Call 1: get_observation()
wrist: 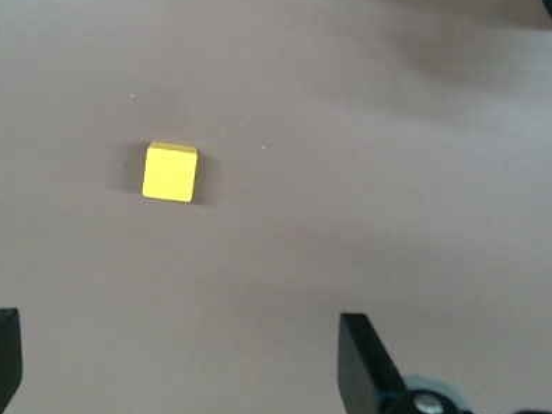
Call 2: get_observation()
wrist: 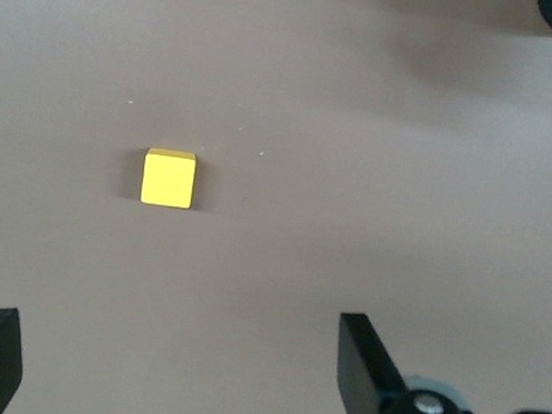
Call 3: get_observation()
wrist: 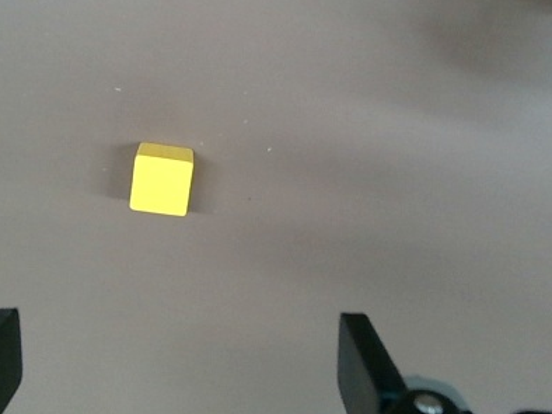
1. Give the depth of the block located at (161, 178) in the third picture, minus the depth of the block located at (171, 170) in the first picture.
-7.4 centimetres
